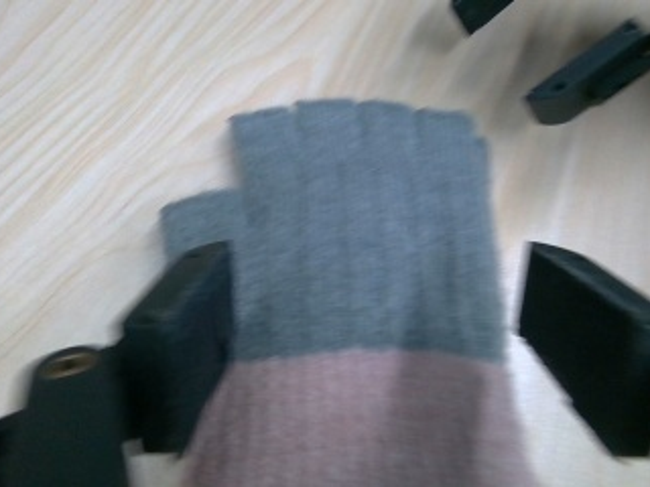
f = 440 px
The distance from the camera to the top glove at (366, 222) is six inches.
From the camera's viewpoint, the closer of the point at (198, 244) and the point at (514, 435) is the point at (514, 435).
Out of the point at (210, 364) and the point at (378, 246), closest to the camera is the point at (210, 364).
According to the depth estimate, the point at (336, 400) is five inches from the camera.
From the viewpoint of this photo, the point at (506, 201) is seven inches away.
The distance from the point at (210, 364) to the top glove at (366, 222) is three inches.
